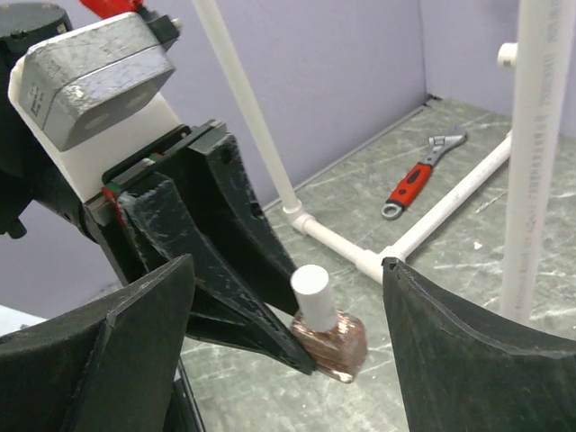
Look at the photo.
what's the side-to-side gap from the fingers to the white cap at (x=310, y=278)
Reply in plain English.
Probably 0.4 inches right.
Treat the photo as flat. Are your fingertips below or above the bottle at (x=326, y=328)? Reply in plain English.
In the photo, the fingertips are above the bottle at (x=326, y=328).
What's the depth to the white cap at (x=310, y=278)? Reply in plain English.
Approximately 6.5 inches.
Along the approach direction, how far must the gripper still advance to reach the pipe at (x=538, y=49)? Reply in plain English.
About 4.3 inches along the axis.
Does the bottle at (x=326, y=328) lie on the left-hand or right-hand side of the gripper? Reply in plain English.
Going by the photo, right.
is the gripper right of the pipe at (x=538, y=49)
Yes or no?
no
